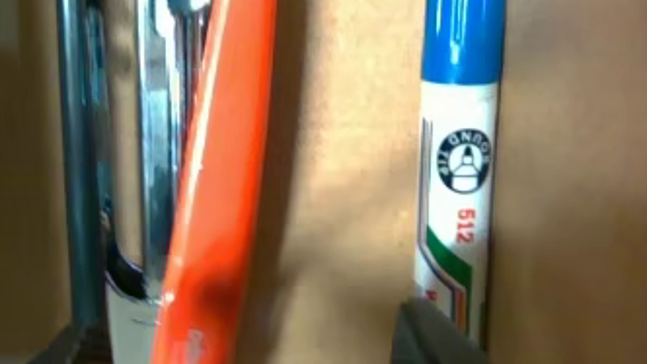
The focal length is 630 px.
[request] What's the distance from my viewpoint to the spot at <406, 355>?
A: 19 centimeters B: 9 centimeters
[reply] B
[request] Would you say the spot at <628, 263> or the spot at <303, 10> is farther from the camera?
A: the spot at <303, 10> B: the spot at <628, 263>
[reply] A
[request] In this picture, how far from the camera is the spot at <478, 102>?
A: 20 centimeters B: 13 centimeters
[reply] B
